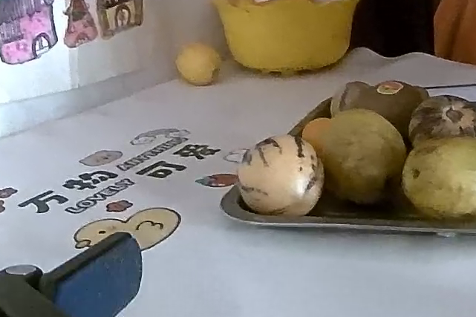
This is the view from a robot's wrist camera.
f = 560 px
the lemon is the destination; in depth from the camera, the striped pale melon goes farther
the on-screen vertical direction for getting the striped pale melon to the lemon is up
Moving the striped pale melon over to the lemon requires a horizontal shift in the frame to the left.
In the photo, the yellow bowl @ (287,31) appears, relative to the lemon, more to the right.
